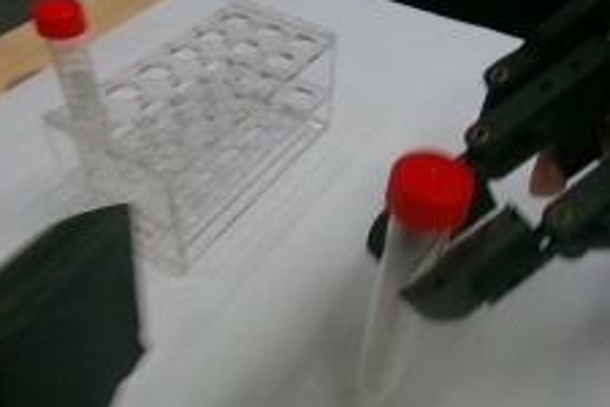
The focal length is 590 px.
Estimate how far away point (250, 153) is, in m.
0.361
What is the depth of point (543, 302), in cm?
31.4
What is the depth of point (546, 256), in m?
0.159
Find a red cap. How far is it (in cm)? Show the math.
Pixel: (432, 177)
Opposite edges: (389, 183), (471, 199)
Size in the image = sqrt((471 - 389)^2 + (199 - 183)^2) = 84 px
Physical size: about 2.1 cm
Depth = focal length * physical size / size in the image = 590 * 2.1 / 84 = 14.8 cm
